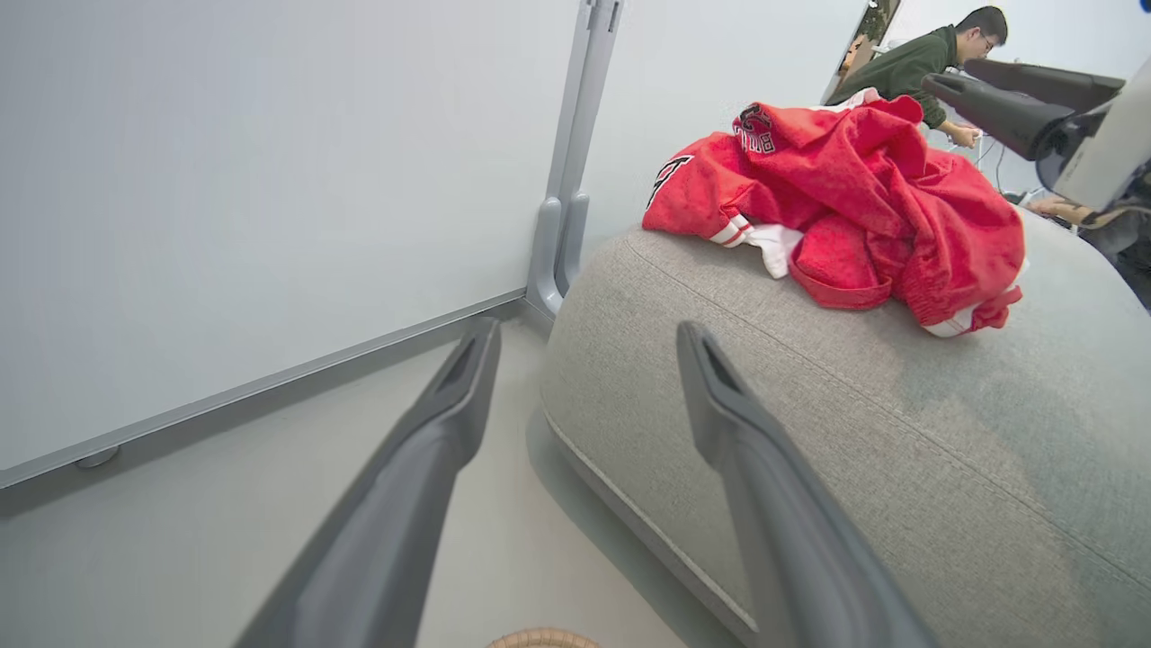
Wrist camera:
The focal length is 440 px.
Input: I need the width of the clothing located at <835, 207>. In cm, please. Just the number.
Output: 15.6
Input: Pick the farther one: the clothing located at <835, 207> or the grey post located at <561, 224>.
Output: grey post
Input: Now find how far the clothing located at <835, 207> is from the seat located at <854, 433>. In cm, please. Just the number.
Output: 16.3
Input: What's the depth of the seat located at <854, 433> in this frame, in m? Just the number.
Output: 0.279
